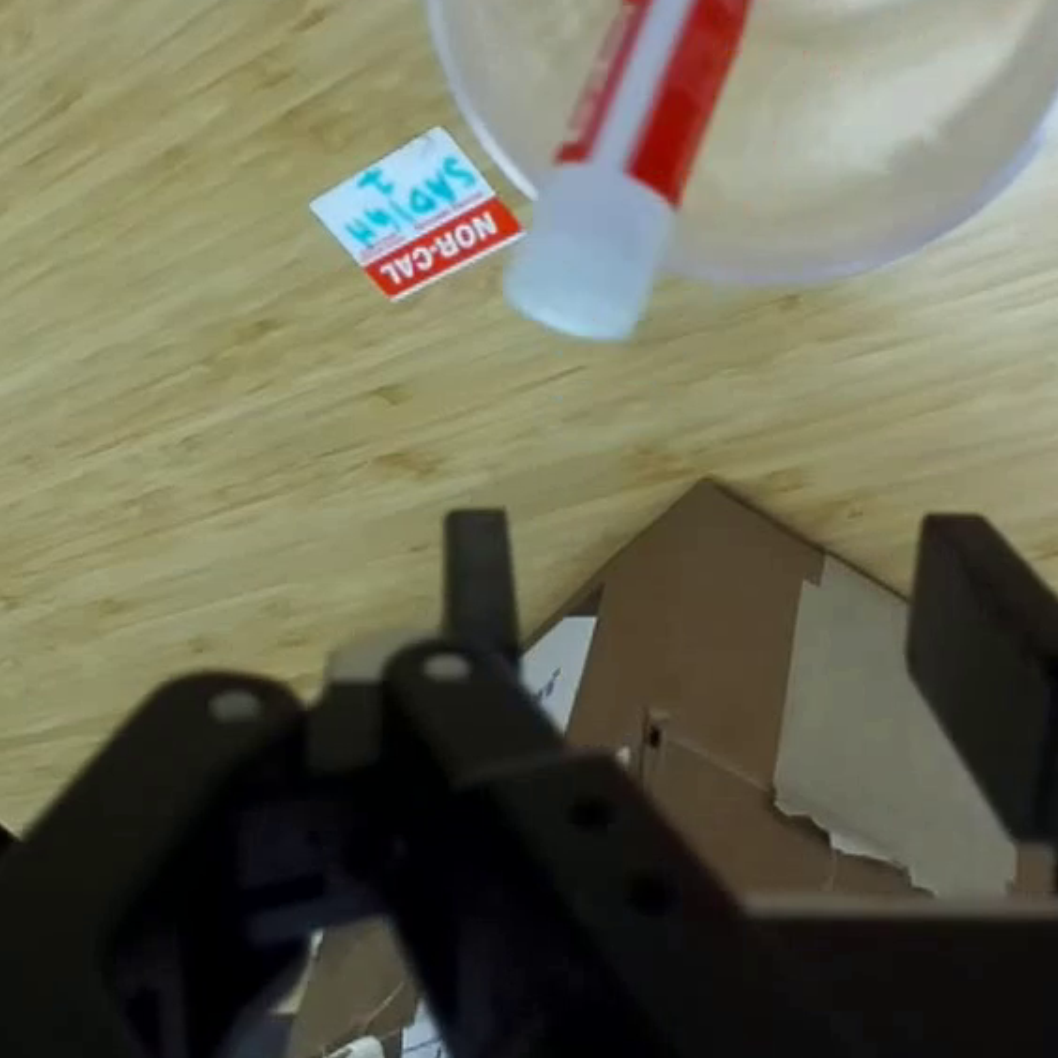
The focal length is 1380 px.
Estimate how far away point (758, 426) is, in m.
0.395
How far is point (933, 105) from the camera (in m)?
0.175
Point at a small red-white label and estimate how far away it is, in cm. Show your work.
Pixel: (415, 214)
Edges: (382, 160), (450, 274)
Size in pixels = √((450 − 382)² + (274 − 160)²) = 133 px
Physical size ≈ 3.8 cm
Distance from the camera = focal length × physical size ÷ size in pixels = 1380 × 3.8 ÷ 133 = 39.4 cm
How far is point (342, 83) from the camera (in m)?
0.352
